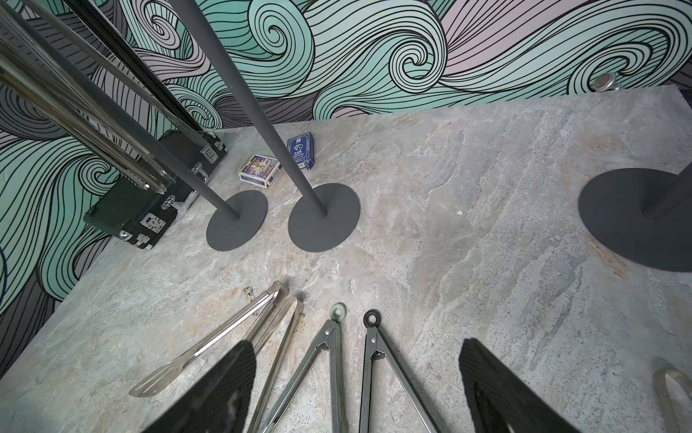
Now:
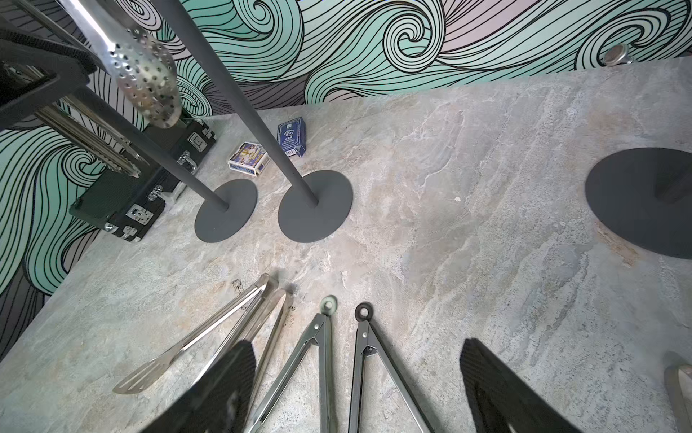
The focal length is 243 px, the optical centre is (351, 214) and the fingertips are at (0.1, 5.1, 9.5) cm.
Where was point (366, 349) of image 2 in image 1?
[374, 354]
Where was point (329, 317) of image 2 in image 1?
[338, 323]
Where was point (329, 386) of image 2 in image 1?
[339, 389]
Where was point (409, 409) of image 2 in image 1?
[417, 410]
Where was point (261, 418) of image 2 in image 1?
[274, 421]
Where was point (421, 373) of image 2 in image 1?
[427, 377]
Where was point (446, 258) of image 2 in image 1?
[449, 268]
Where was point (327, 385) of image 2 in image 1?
[337, 388]
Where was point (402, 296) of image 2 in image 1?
[408, 304]
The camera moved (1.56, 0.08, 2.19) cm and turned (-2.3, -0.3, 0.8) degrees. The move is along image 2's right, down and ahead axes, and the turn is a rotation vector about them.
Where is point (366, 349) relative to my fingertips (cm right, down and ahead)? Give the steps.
In image 1: (374, 354)
Lens distortion: small
With the camera's turn undone = (374, 354) rotated by (2.3, 0.3, -0.8) degrees = (377, 341)
Parallax in x = 377 - 366 = 11 px
Pixels from centre = 377 - 351 = 26 px
Depth = (focal length * move right - pixels from centre * move ahead) / parallax = (243 * 1.56 - 26 * 2.19) / 11 = (379.08 - 56.94) / 11 = 322.14 / 11 = 29.3 cm
Right of the camera: about 1.7 cm
Down from the camera: about 15.2 cm
From the fingertips = (right, down, depth) - fingertips = (1.7, 15.2, 29.3) - (0.1, 5.1, 9.5) = (1.6, 10.1, 19.8) cm
Between the fingers? no
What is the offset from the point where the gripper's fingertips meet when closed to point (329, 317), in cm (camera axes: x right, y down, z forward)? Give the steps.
In image 1: (338, 323)
Lens distortion: small
With the camera's turn undone = (338, 323) rotated by (2.3, 0.3, -0.8) degrees = (341, 312)
Parallax in x = 341 - 329 = 12 px
Pixels from centre = 341 - 351 = -10 px
Depth = (focal length * move right - pixels from centre * move ahead) / parallax = (243 * 1.56 - (-10) * 2.19) / 12 = (379.08 - (-21.9)) / 12 = 400.98 / 12 = 33.4 cm
Right of the camera: about -3.1 cm
Down from the camera: about 13.2 cm
From the fingertips = (right, down, depth) - fingertips = (-3.1, 13.2, 33.4) - (0.1, 5.1, 9.5) = (-3.2, 8.1, 23.9) cm
Between the fingers? no
